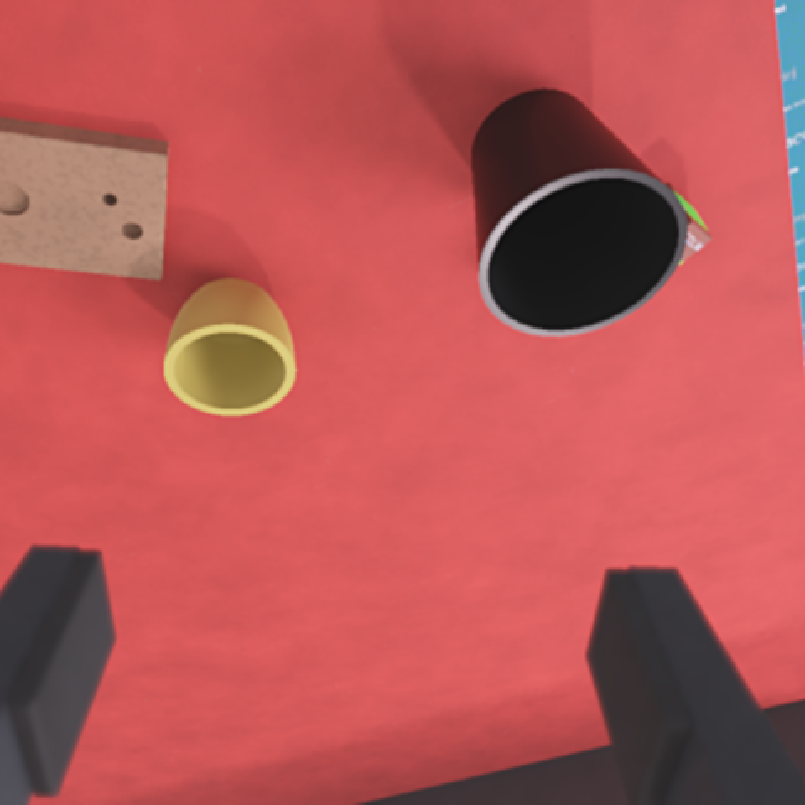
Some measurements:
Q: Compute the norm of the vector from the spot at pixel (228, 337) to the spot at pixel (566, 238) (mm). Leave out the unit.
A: 169
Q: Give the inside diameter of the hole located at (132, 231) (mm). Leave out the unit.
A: 9
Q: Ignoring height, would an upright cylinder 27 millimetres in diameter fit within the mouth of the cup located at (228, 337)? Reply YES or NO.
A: YES
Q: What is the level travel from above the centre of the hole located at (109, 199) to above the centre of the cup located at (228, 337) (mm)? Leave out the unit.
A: 85
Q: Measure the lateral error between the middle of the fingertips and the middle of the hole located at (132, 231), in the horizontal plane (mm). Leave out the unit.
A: 147
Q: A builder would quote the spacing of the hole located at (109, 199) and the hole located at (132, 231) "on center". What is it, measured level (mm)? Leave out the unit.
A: 17
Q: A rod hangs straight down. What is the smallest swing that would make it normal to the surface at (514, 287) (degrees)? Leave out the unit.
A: 81
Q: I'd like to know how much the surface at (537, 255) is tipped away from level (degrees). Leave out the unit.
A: 81
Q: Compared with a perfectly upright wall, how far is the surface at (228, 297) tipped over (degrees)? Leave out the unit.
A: 10
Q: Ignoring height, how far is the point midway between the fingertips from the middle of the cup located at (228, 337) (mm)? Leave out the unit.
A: 189
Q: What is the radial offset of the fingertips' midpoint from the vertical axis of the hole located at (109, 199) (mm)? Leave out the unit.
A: 137
